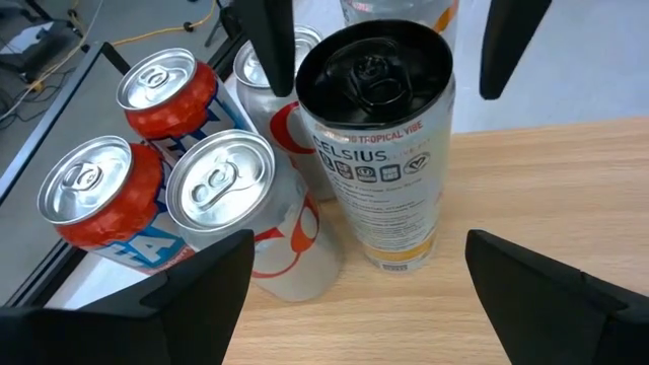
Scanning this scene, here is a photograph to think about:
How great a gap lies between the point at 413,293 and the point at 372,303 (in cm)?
2.8

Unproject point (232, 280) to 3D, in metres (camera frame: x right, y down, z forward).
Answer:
(-0.026, 0.025, 0.088)

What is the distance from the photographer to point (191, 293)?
6.8 centimetres

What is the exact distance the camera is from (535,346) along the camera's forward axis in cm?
7.5

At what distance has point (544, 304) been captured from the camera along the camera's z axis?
7.2 cm

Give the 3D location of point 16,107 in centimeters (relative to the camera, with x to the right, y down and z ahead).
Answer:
(-212.9, -53.5, 222.8)

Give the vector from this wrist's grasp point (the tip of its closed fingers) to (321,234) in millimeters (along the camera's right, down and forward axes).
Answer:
(-13, 9, 80)

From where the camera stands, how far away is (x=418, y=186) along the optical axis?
127 mm

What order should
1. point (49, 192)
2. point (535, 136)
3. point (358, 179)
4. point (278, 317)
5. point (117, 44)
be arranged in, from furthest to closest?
point (117, 44) > point (535, 136) > point (278, 317) > point (49, 192) > point (358, 179)

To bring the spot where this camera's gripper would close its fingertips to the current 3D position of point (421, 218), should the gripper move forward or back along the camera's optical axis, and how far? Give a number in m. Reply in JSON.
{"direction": "forward", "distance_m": 0.041}

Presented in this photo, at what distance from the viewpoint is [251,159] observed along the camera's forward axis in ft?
0.49

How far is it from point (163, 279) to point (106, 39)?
3107 mm

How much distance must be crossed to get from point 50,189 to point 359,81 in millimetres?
176

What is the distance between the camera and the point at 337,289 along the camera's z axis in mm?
229

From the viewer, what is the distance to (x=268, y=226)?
0.14m

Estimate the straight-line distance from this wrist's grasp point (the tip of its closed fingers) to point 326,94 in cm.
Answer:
5.1

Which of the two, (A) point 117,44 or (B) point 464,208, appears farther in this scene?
(A) point 117,44

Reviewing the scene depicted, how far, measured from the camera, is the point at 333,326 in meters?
0.22

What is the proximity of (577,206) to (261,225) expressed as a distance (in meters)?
0.21

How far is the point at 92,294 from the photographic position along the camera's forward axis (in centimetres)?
32.6

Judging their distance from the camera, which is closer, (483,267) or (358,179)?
(483,267)

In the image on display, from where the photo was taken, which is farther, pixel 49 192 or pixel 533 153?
pixel 533 153

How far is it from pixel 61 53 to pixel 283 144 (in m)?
3.23

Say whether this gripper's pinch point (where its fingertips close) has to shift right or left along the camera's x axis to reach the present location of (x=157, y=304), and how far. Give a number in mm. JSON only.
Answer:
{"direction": "left", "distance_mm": 41}

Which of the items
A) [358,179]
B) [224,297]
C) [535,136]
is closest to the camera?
[224,297]

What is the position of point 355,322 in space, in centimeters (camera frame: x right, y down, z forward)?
(1.8, 9.0, 21.5)

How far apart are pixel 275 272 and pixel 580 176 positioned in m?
0.22
